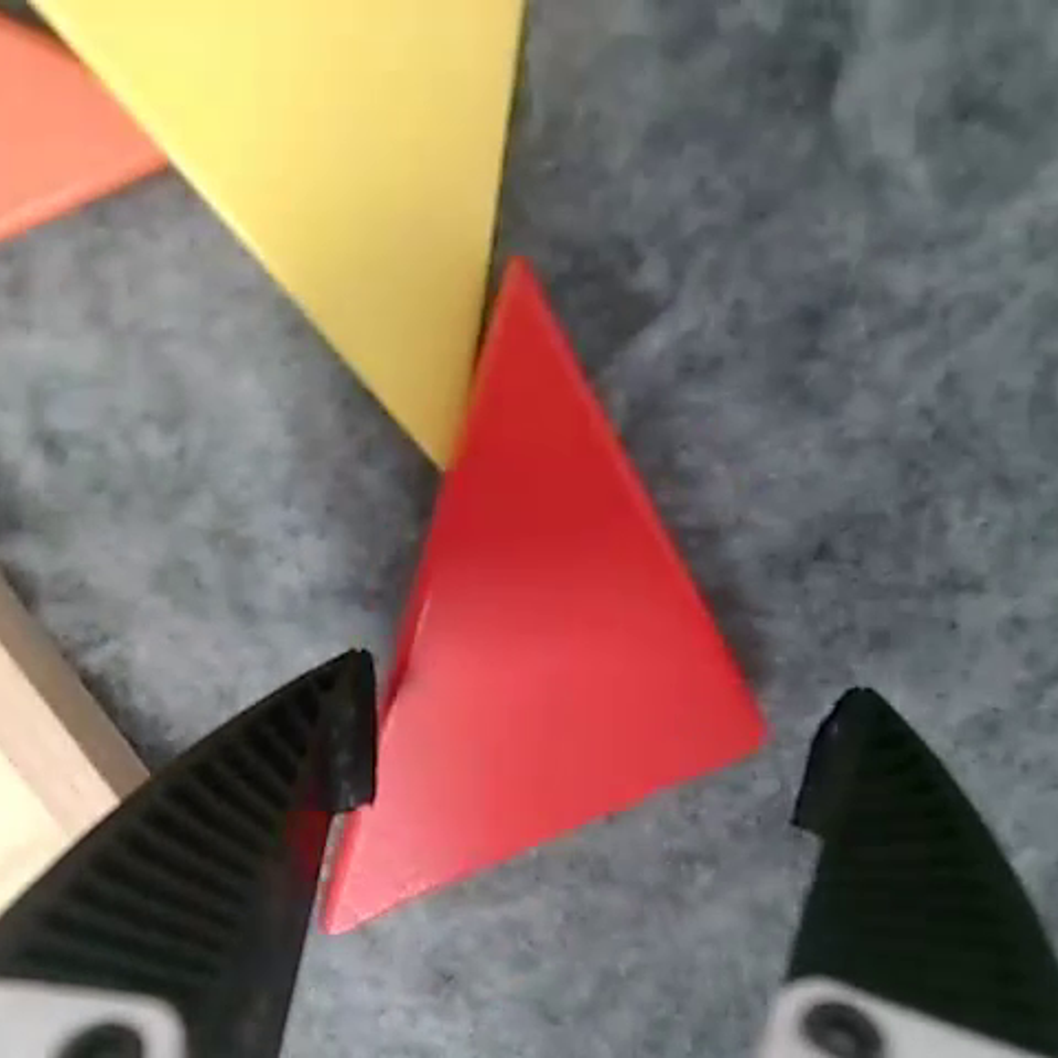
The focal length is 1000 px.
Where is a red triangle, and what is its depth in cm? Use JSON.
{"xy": [567, 682], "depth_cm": 12.6}
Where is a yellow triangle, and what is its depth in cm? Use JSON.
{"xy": [336, 126], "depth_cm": 10.2}
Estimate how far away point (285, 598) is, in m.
0.137
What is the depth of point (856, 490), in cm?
12.4
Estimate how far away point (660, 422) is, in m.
0.123
